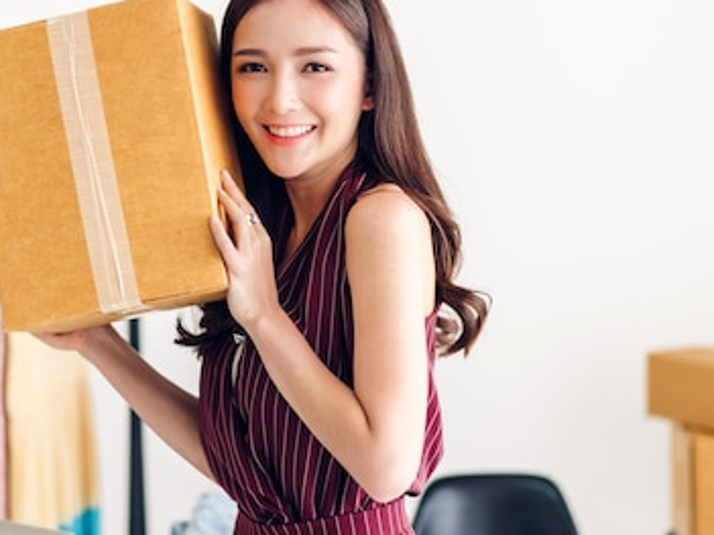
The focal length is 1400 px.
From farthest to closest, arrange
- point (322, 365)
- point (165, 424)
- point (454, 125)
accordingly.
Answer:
point (454, 125), point (165, 424), point (322, 365)

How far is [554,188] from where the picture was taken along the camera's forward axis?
11.9 feet

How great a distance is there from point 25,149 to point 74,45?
0.44 feet

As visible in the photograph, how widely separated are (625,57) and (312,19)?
7.20 ft

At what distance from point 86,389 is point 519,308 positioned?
1173mm

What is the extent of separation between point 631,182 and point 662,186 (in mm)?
79

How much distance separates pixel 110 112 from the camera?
5.09ft

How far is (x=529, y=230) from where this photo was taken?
3633 mm

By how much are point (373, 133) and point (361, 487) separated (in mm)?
411

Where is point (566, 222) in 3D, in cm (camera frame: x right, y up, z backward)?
(54, 12, -363)

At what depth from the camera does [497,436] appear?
12.0ft

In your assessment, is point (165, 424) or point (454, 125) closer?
point (165, 424)

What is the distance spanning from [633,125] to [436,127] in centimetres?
51

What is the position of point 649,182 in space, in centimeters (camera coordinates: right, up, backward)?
(76, 22, -364)

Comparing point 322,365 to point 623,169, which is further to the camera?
point 623,169

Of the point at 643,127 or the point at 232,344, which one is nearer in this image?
the point at 232,344

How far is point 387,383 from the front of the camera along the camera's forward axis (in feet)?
4.90

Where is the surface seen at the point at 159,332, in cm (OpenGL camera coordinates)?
(-51, -17, -359)

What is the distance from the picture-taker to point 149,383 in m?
1.85

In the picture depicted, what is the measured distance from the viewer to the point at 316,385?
4.92 ft

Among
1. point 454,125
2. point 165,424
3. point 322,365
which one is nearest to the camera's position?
point 322,365

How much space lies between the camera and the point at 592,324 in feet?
12.0

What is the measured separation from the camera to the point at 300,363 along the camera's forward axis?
150 cm
